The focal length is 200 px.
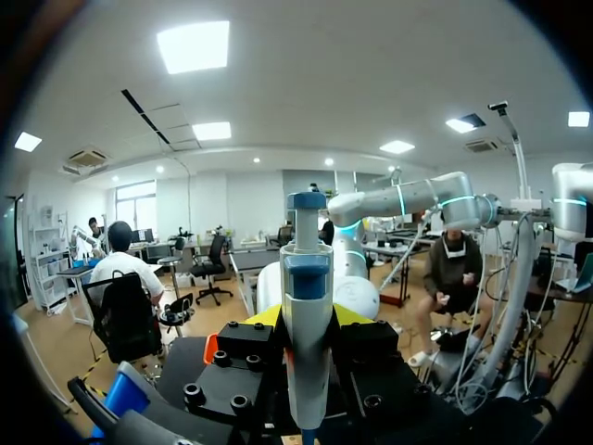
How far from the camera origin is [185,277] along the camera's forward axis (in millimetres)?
3072

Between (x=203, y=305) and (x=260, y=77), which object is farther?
(x=203, y=305)

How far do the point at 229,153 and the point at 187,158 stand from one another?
2.926ft

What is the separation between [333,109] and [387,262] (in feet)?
11.636

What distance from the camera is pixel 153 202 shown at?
13.747 feet

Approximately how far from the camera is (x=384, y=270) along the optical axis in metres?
3.890

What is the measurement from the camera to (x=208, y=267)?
8.325 ft

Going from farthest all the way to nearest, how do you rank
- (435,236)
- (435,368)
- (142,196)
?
(142,196) → (435,236) → (435,368)

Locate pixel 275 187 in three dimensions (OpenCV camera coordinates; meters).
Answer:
(-0.838, -1.235, 5.347)

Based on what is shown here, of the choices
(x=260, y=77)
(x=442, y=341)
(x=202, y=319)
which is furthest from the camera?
(x=202, y=319)

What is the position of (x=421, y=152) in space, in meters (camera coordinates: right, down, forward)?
(2.882, -1.991, 4.019)

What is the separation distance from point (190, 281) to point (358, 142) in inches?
169.77

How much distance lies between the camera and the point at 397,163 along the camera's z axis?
499.2 centimetres

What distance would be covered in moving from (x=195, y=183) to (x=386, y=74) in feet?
16.078

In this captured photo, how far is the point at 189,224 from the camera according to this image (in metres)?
4.548

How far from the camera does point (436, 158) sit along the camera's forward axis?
14.520 feet

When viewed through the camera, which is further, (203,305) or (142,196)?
(142,196)

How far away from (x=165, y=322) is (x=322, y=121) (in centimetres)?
332.7

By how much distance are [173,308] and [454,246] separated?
228.5 centimetres

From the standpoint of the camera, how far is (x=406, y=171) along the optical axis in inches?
209.60

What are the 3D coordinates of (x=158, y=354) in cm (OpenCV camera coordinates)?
(-140.5, 117.2, 120.4)

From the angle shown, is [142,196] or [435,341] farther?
[142,196]

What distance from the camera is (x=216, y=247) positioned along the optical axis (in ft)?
9.168
